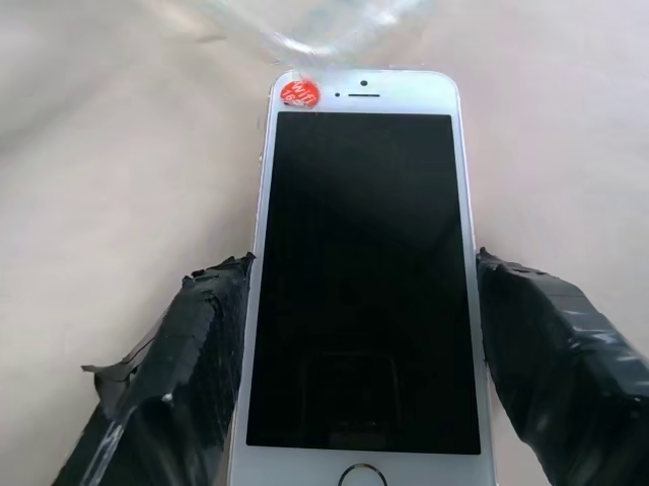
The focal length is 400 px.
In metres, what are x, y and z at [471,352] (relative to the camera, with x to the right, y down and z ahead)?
(0.034, 0.025, 0.089)

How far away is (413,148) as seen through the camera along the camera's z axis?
0.11m

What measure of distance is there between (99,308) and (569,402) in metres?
0.11

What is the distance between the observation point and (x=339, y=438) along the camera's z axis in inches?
3.30

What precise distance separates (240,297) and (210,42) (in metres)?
0.10

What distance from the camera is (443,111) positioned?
0.380 ft

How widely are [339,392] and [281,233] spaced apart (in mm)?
41

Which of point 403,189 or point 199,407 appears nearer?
point 199,407

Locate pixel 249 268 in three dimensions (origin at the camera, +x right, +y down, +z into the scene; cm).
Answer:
(-1.7, 0.7, 9.7)

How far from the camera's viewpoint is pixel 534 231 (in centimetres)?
11.6

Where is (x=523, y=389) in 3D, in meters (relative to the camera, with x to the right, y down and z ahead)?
(0.038, 0.028, 0.074)

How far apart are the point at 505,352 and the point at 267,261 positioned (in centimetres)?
5.7

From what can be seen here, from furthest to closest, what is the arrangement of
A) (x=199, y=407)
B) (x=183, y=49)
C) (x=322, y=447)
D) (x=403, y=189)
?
(x=183, y=49) > (x=403, y=189) > (x=322, y=447) > (x=199, y=407)

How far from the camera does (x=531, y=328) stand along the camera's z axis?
71 millimetres

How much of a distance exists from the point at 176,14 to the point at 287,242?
0.10m

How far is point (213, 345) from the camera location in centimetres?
6.6

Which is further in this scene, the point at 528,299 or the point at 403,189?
the point at 403,189

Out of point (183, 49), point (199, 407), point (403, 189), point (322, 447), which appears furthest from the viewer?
point (183, 49)

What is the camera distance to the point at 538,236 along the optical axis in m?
0.12

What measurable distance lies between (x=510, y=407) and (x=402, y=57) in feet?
0.36

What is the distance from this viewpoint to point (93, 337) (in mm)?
103

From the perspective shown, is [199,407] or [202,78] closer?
[199,407]

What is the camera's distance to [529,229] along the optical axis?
0.12 metres
